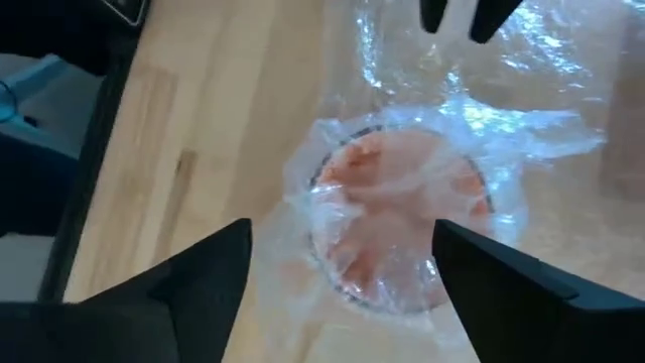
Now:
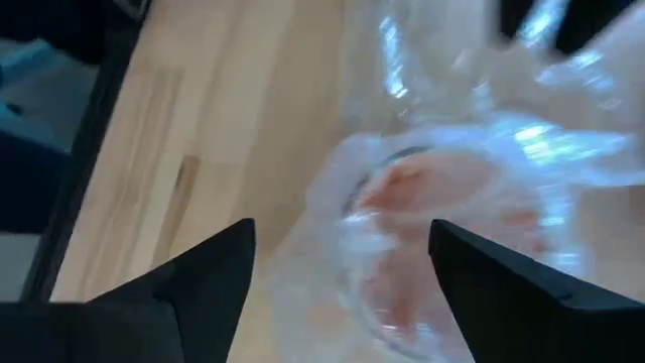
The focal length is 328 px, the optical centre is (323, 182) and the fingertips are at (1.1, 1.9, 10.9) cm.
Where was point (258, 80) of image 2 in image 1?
[246, 77]
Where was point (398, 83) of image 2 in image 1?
[373, 74]
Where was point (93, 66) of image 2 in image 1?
[98, 75]
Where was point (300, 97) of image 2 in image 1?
[284, 91]
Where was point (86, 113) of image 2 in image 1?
[91, 120]
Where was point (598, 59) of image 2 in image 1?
[558, 47]
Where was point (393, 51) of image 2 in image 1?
[368, 48]
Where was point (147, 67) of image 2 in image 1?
[146, 70]
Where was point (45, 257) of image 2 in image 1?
[60, 252]
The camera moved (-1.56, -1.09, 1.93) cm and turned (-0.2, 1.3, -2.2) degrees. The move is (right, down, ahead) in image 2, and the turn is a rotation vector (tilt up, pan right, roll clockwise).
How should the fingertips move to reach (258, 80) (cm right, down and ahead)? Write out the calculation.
Match in image 1: (246, 77)
Lens distortion: small
With the camera's turn undone = (246, 77) rotated by (0.2, -1.3, 2.2) degrees = (242, 72)
Parallax in x = 242 - 258 = -16 px
Pixels from centre = 242 - 323 = -81 px
Depth = (focal length × move right - pixels from centre × move ahead) / parallax = (328 × (-1.56) - (-81) × 1.93) / (-16) = (-511.68 - (-156.33)) / (-16) = -355.35 / (-16) = 22.2 cm
Right of the camera = (x - centre x) × depth / focal length = (258 - 323) × 22.2 / 328 = -4.4 cm
Down from the camera = (y - centre y) × depth / focal length = (80 - 182) × 22.2 / 328 = -6.9 cm
From the fingertips = (right, down, depth) - fingertips = (-4.4, -6.9, 22.2) - (1.1, 1.9, 10.9) = (-5.5, -8.8, 11.3) cm
Between the fingers? no
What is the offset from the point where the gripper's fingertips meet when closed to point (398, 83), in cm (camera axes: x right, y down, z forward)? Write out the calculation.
Match in image 1: (373, 74)
Lens distortion: small
With the camera's turn undone = (373, 74) rotated by (0.2, -1.3, 2.2) degrees = (370, 75)
Parallax in x = 370 - 398 = -28 px
Pixels from centre = 370 - 323 = 47 px
Depth = (focal length × move right - pixels from centre × move ahead) / parallax = (328 × (-1.56) - 47 × 1.93) / (-28) = (-511.68 - 90.71) / (-28) = -602.39 / (-28) = 21.5 cm
Right of the camera = (x - centre x) × depth / focal length = (398 - 323) × 21.5 / 328 = 4.9 cm
Down from the camera = (y - centre y) × depth / focal length = (83 - 182) × 21.5 / 328 = -6.5 cm
From the fingertips = (right, down, depth) - fingertips = (4.9, -6.5, 21.5) - (1.1, 1.9, 10.9) = (3.8, -8.4, 10.6) cm
Between the fingers? no
